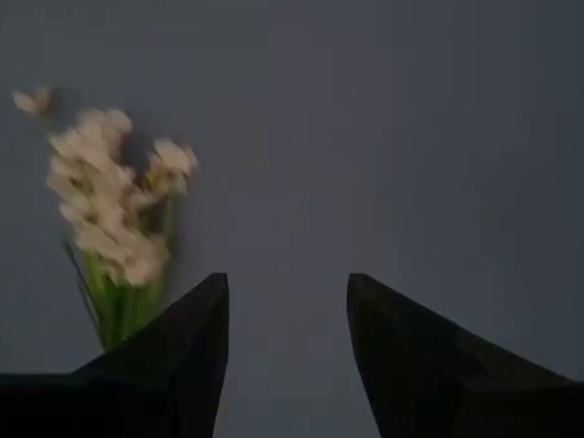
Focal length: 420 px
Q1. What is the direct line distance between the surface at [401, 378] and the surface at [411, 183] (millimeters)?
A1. 143 mm

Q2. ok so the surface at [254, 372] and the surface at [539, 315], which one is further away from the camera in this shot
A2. The surface at [254, 372]

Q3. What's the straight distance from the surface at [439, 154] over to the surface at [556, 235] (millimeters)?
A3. 59 mm

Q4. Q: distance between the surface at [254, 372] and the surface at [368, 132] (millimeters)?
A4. 157 mm

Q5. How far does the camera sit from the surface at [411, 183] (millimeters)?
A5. 209 mm

